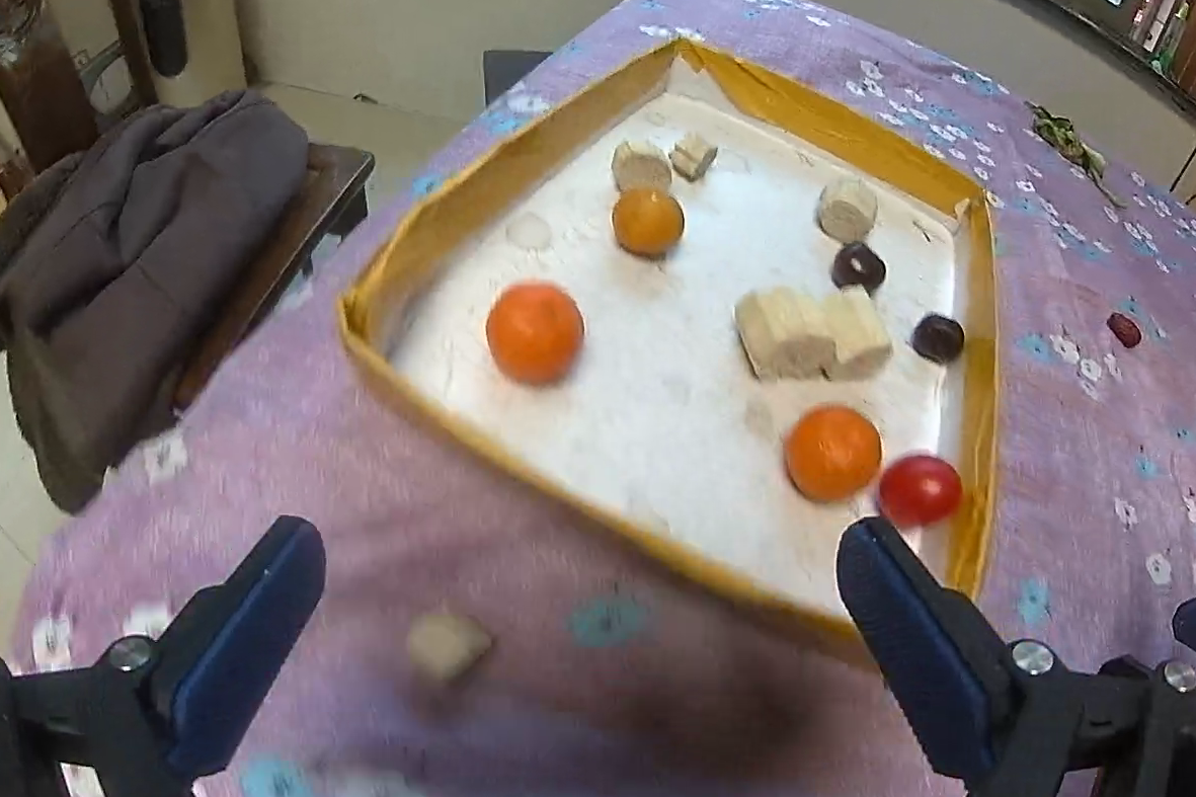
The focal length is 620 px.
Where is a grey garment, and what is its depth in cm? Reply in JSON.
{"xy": [101, 275], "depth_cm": 47.0}
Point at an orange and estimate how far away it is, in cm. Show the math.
Location: (535, 325)
Edges: (535, 282), (535, 384)
Apparent size = 384 - 282 = 102 px
Physical size ≈ 3.6 cm
Distance from the camera = focal length × physical size / apparent size = 620 × 3.6 / 102 = 21.9 cm
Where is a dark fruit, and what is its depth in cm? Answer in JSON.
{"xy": [855, 266], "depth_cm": 28.5}
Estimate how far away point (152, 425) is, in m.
0.474
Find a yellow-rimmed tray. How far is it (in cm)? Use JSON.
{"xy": [658, 435], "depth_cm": 22.1}
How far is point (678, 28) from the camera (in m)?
0.488
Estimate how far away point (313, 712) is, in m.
0.143
